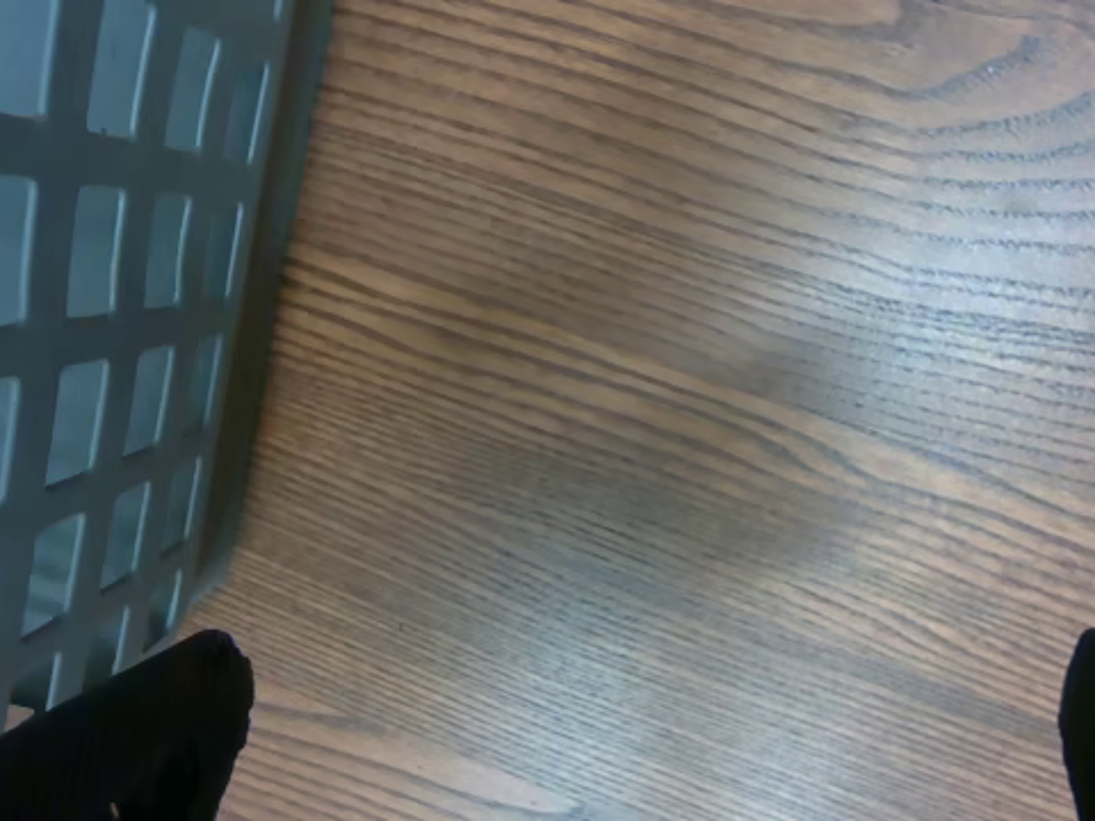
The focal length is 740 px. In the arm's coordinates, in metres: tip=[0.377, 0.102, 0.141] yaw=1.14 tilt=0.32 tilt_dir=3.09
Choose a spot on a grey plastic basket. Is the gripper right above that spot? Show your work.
Grey plastic basket: at (60, 174)
Spot straight below the gripper: (694, 447)
Offset right in the picture ≈ -0.110 m
Offset up in the picture ≈ 0.068 m
Picture right, in the arm's axes = (cos(yaw), sin(yaw)) = (cos(1.14), sin(1.14)) = (0.418, 0.909)
Picture up, in the arm's axes = (-sin(yaw), cos(yaw)) = (-0.909, 0.418)
Move = offset right × picture right + offset up × picture up = -0.110 × (0.418, 0.909) + 0.068 × (-0.909, 0.418) = (-0.108, -0.072) m
Target = tip + move = (0.377, 0.102) + (-0.108, -0.072) = (0.269, 0.030) m
Length of the move = √((-0.108)² + (-0.072)²) = 0.130 m
Lined up (within 0.02 m)? 0.130 ≥ 0.02, so no
